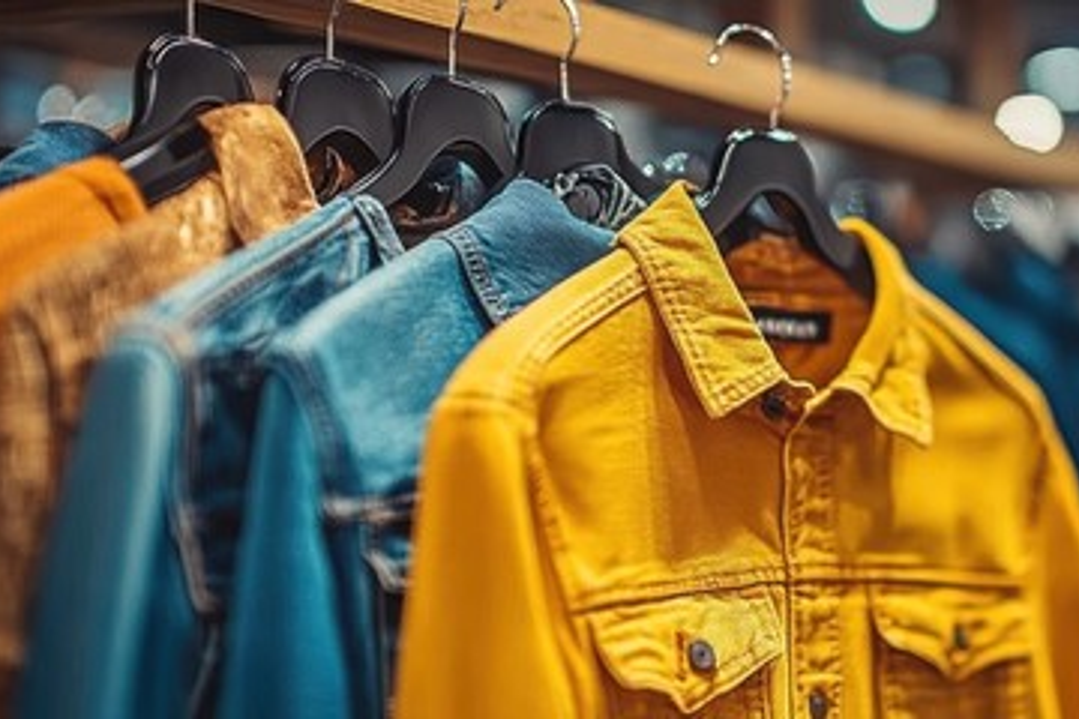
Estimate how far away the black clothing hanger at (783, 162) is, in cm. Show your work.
Endpoints: (752, 23), (853, 287)
Actual size: about 22.5 cm
Size in pixels = sqrt((853 - 752)^2 + (287 - 23)^2) = 283 px
Focal length: about 2130 px
Depth = focal length * actual size / size in pixels = 2130 * 22.5 / 283 = 169.3 cm
